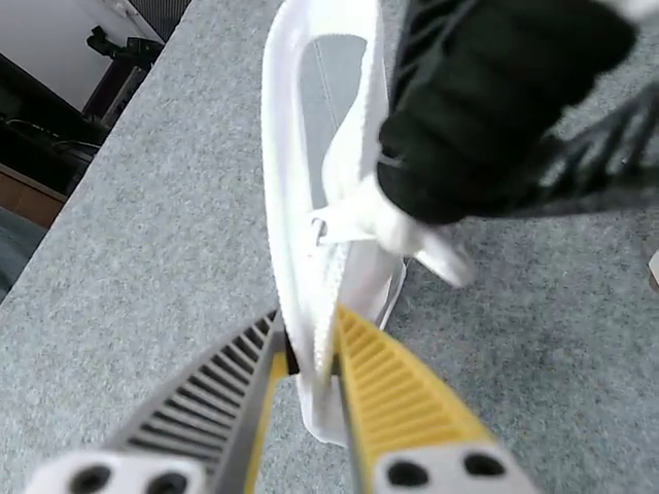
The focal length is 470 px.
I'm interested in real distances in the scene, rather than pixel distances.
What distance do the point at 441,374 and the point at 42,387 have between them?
0.345 m

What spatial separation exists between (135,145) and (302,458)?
0.350 m

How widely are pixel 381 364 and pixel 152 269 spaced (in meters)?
0.347

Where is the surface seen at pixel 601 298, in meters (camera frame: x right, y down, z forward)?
(0.167, 0.034, 0.277)

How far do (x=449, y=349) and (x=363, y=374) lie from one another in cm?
20.6

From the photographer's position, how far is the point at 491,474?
7.7 cm

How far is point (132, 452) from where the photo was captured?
0.259 ft

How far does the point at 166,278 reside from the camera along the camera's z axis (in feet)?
1.336

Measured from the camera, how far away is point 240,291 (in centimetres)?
37.4

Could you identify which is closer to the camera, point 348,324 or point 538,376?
point 348,324

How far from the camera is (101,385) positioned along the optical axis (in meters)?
0.392

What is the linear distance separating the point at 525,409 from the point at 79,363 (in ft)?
1.165

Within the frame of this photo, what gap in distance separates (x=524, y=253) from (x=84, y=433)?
1.189ft

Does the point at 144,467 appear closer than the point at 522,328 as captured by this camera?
Yes

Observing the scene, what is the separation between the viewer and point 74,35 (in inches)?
63.02

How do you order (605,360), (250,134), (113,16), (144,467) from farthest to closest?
1. (113,16)
2. (250,134)
3. (605,360)
4. (144,467)

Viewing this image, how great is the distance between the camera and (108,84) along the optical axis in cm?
171.6

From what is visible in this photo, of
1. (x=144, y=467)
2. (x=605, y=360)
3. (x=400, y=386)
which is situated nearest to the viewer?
(x=144, y=467)

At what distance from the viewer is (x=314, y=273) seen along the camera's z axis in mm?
136

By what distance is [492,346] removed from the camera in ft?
0.950

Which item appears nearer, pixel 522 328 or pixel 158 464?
pixel 158 464

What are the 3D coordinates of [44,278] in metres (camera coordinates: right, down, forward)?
(-0.270, 0.036, 0.466)

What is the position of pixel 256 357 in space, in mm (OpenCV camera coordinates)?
(-14, 27, 109)
